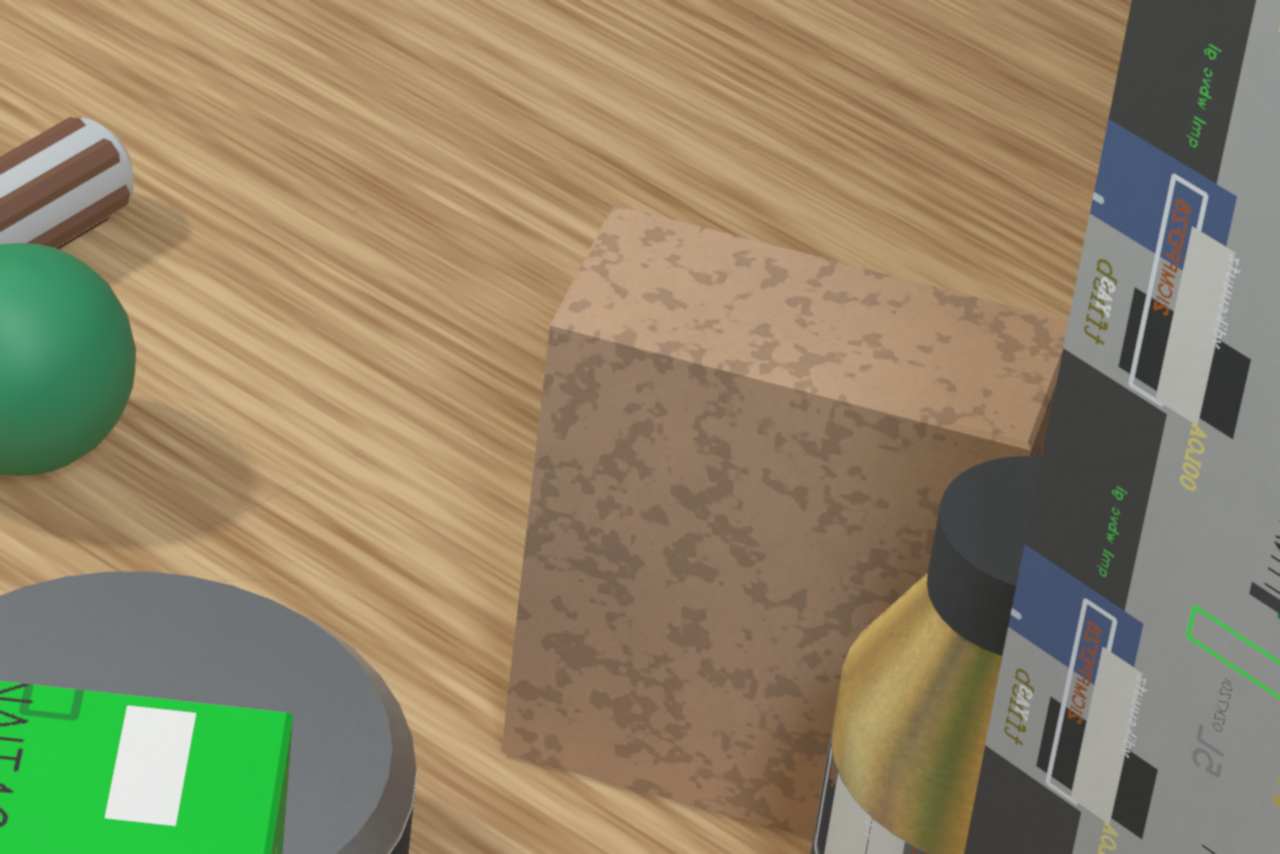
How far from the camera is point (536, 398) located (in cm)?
87.9

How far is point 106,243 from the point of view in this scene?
0.90 meters

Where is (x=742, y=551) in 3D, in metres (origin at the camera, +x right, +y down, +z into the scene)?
(0.016, 0.019, 0.764)

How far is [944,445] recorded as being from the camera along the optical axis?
0.74 m

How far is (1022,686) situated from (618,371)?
12.8cm

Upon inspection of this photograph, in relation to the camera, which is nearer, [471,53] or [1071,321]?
[1071,321]

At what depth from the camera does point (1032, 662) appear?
0.64 metres

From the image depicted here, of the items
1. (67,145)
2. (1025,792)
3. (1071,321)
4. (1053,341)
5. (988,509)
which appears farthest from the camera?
(67,145)

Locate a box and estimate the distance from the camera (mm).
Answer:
[741, 501], 758 mm

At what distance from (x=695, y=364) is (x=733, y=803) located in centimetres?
8.7

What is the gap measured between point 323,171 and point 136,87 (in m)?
0.04

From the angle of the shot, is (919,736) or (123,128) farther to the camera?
(123,128)

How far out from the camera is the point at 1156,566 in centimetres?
61.4

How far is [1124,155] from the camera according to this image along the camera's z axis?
0.59 metres

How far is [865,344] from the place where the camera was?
75.2 centimetres

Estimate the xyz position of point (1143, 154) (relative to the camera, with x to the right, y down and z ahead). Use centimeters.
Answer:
(6.0, -3.3, 58.7)

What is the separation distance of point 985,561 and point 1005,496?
0.01 m

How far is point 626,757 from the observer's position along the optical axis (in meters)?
0.80
